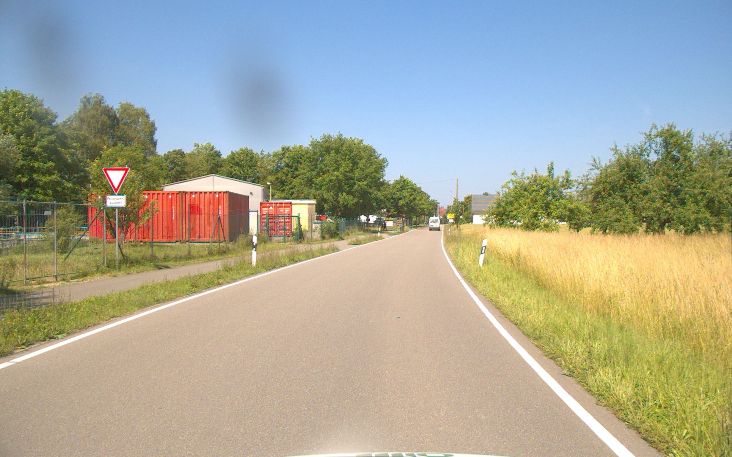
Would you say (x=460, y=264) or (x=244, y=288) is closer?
(x=244, y=288)

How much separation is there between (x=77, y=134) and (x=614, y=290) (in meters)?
79.6

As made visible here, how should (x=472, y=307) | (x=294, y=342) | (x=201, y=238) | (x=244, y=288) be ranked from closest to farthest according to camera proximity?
(x=294, y=342) → (x=472, y=307) → (x=244, y=288) → (x=201, y=238)

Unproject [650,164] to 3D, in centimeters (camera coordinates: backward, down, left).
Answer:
(-4175, -391, -1892)

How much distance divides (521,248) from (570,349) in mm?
13100

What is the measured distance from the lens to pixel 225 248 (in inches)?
1075

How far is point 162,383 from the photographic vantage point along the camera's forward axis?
5738 millimetres

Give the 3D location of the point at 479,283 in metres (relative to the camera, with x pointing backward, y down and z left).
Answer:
(-14.64, 1.34, -2.55)

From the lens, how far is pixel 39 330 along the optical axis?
315 inches

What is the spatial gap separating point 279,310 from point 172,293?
3.18m

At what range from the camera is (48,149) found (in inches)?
2750

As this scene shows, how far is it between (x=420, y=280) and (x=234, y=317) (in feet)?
24.4

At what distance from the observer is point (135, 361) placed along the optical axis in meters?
6.76

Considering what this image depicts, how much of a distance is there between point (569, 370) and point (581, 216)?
3681 centimetres

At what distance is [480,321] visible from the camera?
9.59 meters

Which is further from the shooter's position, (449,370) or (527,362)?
(527,362)

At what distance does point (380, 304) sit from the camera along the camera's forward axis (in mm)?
11538

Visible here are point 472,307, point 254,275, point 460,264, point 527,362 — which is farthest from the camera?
point 460,264

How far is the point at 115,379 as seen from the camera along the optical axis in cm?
594

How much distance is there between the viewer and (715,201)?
124 feet

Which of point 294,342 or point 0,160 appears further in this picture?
point 0,160

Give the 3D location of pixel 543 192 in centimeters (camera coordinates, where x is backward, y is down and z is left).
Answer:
(-4156, -210, -1156)

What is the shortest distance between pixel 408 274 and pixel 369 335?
1031cm
